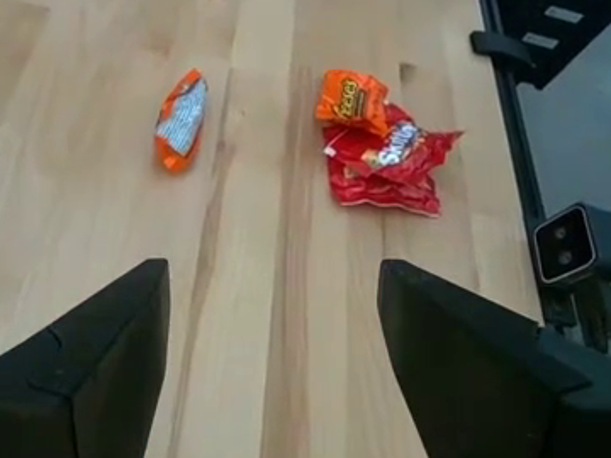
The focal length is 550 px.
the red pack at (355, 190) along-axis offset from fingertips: 25.9 centimeters.
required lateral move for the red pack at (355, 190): Right.
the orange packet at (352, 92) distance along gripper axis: 31.5 centimeters.
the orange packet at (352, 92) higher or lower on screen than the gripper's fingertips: Higher.
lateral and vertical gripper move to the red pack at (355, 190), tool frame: 7.2 centimeters to the right, 7.4 centimeters down.
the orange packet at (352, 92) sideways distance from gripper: 7.7 centimeters to the right.
